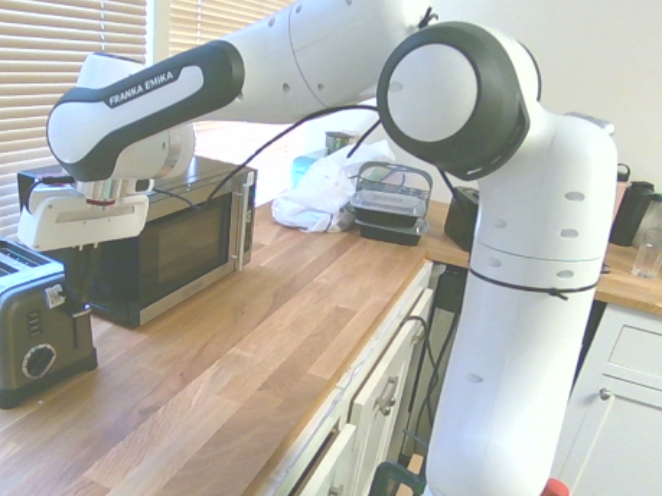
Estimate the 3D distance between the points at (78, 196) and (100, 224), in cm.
6.3
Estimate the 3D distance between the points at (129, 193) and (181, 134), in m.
0.150
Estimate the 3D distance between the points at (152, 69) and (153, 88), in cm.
1.8
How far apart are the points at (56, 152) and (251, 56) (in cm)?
24.4
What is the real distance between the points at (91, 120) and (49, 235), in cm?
20.9
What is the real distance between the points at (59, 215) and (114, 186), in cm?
8.0
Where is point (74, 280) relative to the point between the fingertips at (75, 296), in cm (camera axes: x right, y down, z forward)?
0.7, -2.3, -2.6
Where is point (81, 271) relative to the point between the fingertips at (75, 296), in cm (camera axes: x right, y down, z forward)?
1.9, -3.5, -3.0
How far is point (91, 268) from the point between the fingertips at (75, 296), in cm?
5.2
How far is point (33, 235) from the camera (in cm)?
73.1
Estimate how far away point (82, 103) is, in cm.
60.1
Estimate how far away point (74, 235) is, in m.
0.783
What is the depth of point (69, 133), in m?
0.607
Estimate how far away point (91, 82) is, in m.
0.702
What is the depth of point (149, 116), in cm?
56.8
